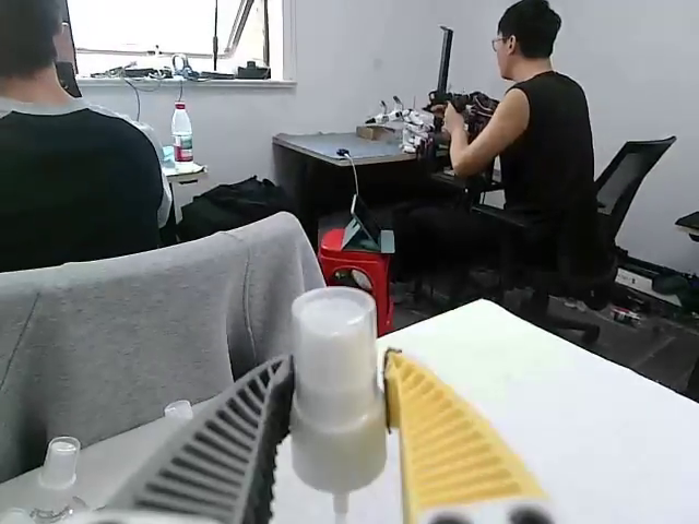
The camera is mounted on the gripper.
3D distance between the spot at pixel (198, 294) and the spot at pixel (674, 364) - 2.03m.
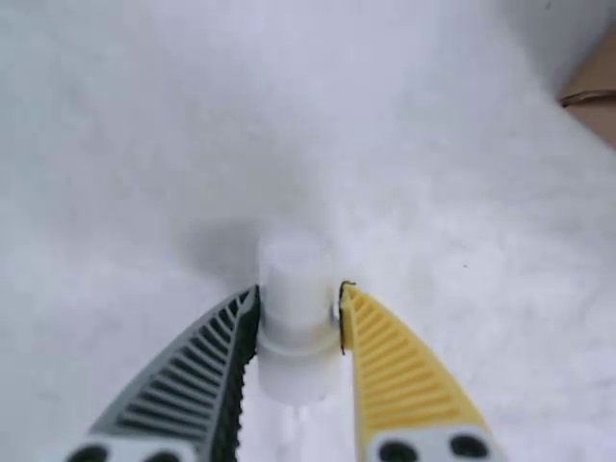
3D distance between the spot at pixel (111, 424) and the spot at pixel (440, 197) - 0.12m.
